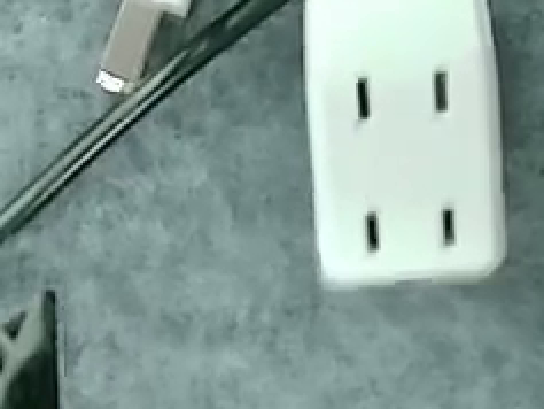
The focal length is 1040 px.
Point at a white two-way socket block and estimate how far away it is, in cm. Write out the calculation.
Position in the image: (405, 145)
Edge pixels: (306, 112), (498, 100)
Apparent size = √((498 - 306)² + (112 - 100)²) = 192 px
Physical size ≈ 3.0 cm
Distance from the camera = focal length · physical size / apparent size = 1040 · 3.0 / 192 = 16.2 cm
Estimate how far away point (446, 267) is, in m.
0.164
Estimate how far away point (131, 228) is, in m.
0.191
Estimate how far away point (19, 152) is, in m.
0.193
